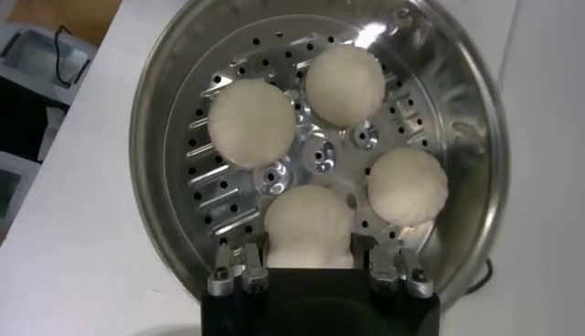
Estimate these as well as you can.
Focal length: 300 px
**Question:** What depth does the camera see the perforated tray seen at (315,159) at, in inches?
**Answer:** 11.4 in

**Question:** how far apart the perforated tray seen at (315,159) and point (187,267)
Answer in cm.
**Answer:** 14.6 cm

